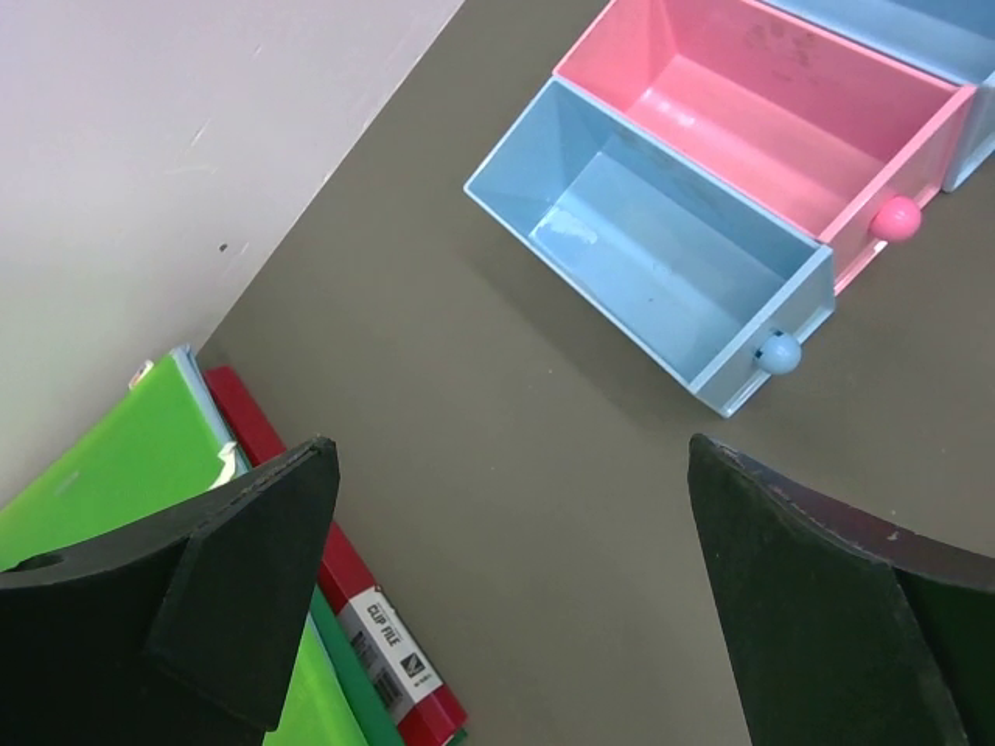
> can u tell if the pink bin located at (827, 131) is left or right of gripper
Right.
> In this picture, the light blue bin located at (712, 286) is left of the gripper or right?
Right.
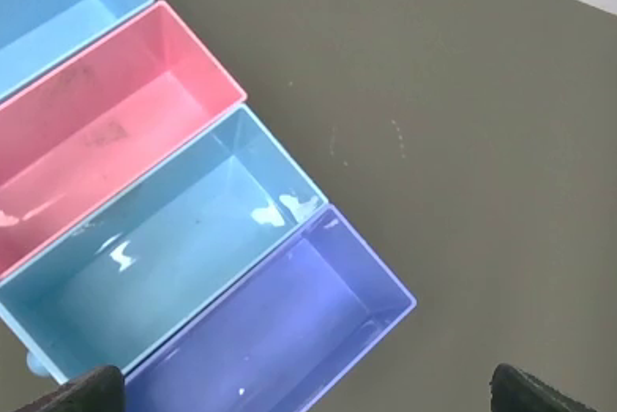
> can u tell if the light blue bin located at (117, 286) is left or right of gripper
Left.
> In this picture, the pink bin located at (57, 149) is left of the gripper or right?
Left.
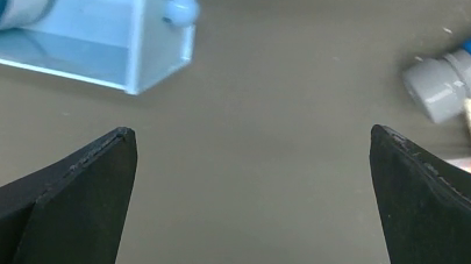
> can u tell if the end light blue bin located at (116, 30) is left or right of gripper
Left.
